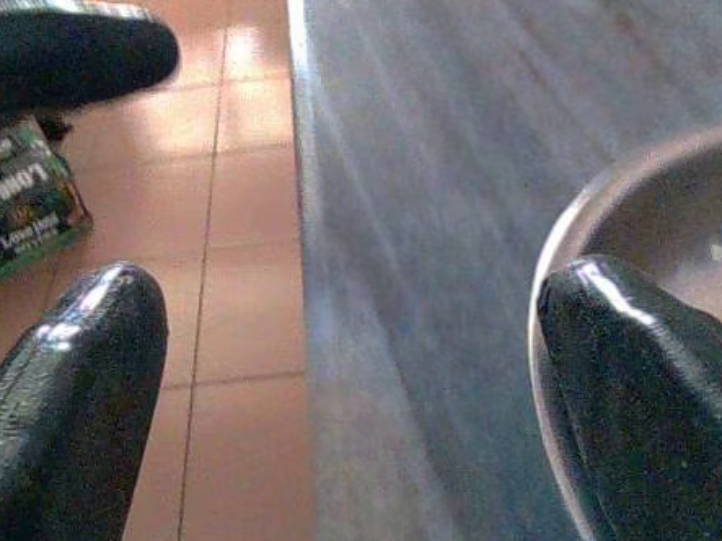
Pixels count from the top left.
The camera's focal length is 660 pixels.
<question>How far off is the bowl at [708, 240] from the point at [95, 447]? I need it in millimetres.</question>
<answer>133</answer>
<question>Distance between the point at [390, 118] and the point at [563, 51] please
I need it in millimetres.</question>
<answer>65</answer>
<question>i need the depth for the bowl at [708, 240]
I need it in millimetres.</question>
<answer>149</answer>
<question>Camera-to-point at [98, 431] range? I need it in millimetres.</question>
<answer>71</answer>
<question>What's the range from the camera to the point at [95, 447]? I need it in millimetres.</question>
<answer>70</answer>
